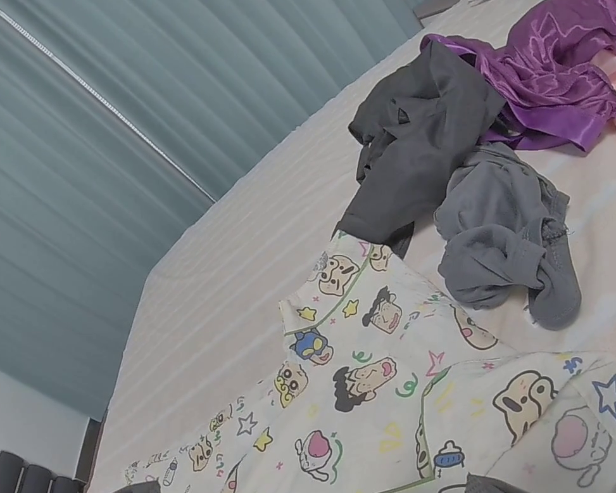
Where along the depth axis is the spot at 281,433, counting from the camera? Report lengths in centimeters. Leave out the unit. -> 26.9
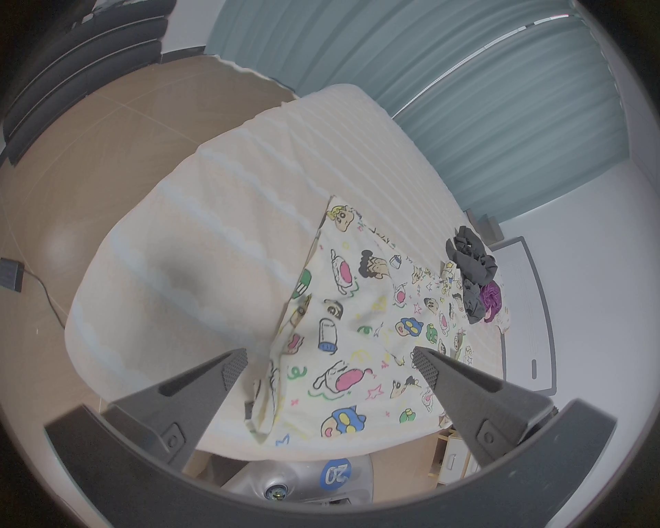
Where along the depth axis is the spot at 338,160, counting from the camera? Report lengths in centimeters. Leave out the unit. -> 33.3
